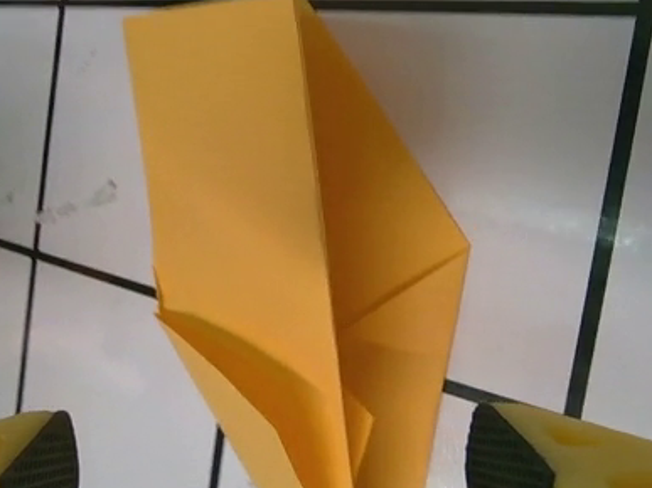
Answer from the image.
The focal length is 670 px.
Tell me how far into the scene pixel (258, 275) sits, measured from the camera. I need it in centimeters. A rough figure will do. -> ~18 cm
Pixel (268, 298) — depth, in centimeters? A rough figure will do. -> ~18 cm
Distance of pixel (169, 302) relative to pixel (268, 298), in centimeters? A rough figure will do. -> ~5 cm
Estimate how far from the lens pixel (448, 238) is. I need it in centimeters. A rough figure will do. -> ~18 cm
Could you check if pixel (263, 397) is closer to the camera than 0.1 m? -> no
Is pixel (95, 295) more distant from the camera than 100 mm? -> yes
